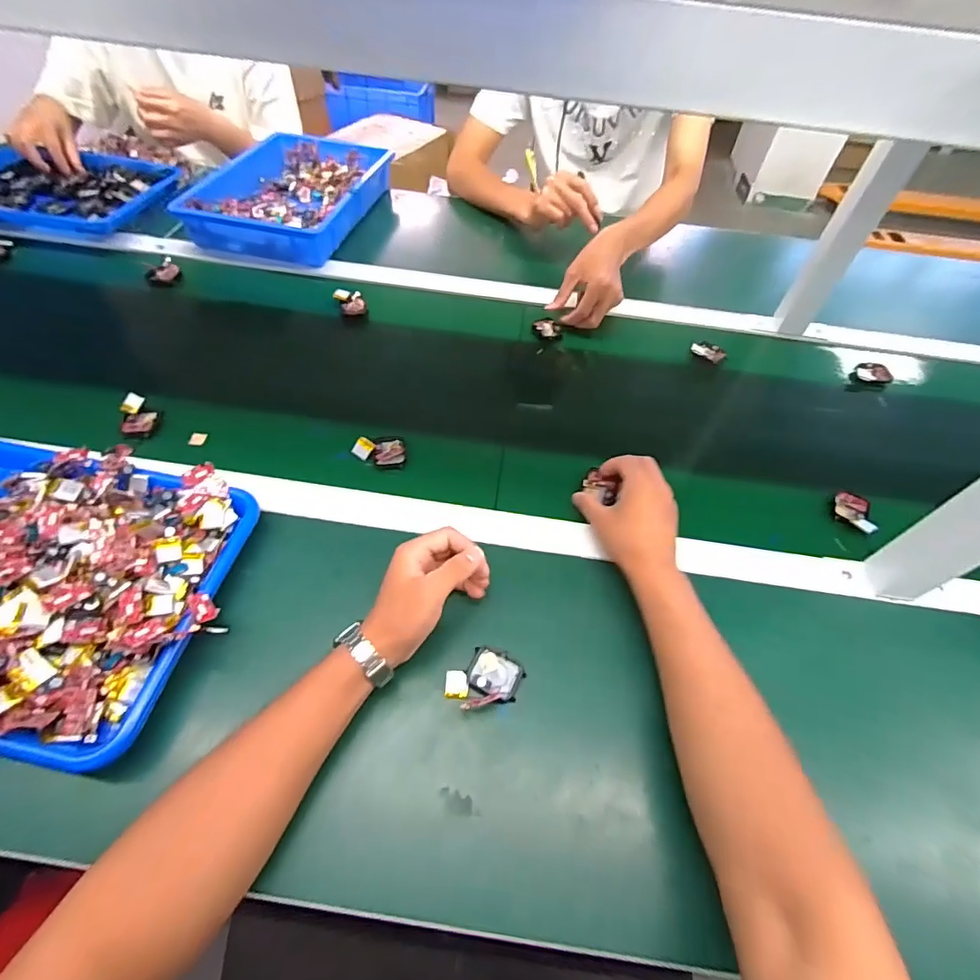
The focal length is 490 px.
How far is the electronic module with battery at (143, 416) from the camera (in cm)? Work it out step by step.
Endpoints: (136, 393), (136, 439)
True size ~ 5.4 cm
Apparent size = 439 - 393 = 46 px
Distance = focal length * true size / apparent size = 490 * 5.4 / 46 = 57.5 cm
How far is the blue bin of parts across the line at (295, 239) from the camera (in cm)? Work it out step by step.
Endpoints: (168, 211), (391, 154)
True size ~ 41.0 cm
Apparent size = sqrt((391 - 168)**2 + (211 - 154)**2) = 230 px
Distance = focal length * true size / apparent size = 490 * 41.0 / 230 = 87.3 cm
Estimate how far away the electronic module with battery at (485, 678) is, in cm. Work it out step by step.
Endpoints: (445, 677), (525, 677)
True size ~ 6.8 cm
Apparent size = 525 - 445 = 80 px
Distance = focal length * true size / apparent size = 490 * 6.8 / 80 = 41.6 cm
